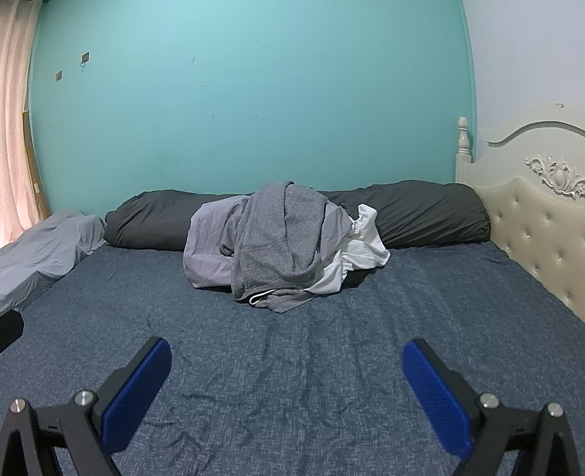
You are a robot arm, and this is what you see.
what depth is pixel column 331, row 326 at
696 mm.

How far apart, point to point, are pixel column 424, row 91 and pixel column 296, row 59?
675 mm.

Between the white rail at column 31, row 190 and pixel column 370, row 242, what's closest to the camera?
Not in frame.

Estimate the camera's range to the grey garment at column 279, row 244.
868 mm.

